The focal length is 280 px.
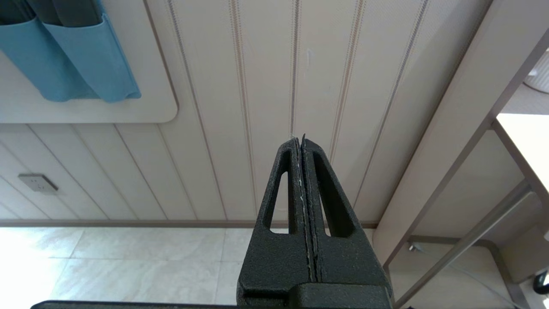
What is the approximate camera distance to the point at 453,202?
0.857 metres

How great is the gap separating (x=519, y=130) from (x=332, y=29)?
35.1 cm

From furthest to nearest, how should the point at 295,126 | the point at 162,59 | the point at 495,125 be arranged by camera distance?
the point at 295,126 → the point at 162,59 → the point at 495,125

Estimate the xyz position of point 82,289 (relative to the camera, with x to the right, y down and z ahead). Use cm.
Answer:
(-64.3, 44.0, 92.1)

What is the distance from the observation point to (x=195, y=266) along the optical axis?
957mm

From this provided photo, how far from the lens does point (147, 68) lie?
22.14 inches

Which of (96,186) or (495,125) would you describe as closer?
(495,125)

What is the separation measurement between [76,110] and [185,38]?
329mm

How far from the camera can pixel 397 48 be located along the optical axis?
554mm

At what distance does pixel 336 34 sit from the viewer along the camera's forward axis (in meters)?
0.533

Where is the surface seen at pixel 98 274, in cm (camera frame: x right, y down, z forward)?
(-61.1, 40.1, 95.2)

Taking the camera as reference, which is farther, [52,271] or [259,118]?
[52,271]

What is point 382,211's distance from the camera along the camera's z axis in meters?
0.993

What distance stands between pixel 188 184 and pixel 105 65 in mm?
442

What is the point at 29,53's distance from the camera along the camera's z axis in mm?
499

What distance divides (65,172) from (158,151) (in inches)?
12.69

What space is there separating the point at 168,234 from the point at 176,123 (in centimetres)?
52.5

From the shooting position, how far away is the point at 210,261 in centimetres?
96.8

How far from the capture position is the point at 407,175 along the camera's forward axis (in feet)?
2.589

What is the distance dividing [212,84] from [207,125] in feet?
0.399

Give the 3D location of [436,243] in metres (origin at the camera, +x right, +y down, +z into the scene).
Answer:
(0.595, 0.315, 1.021)

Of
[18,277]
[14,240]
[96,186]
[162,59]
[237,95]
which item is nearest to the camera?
[162,59]

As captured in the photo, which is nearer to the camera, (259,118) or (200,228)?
(259,118)
